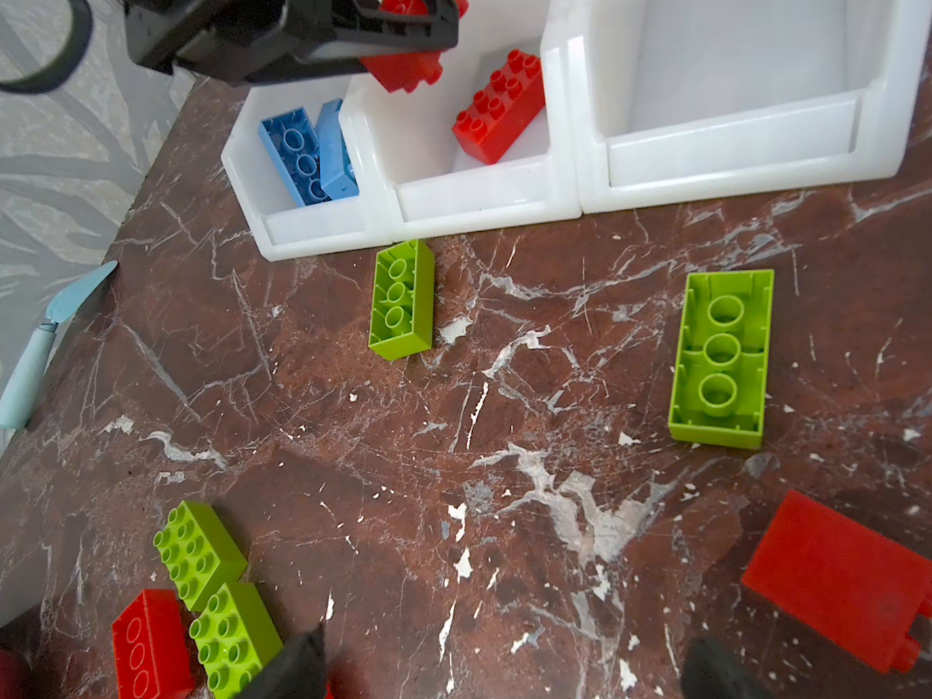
Scanning the picture left to right like English text, which would you reach first, the blue lego at x=335, y=165 or the red lego at x=842, y=578?
the blue lego

Reading the image line by line, starting at the top like a page of text, which of the blue lego at x=335, y=165 or the red lego at x=842, y=578 comes later?
the red lego

If I crop a thin strip at a time from the right side, which of the blue lego at x=335, y=165 or the red lego at x=842, y=578 stays in the picture longer?
the blue lego

Suppose you skip the red lego at x=842, y=578 except when it is farther from the camera than the blue lego at x=335, y=165. Do you skip the red lego at x=842, y=578?
yes

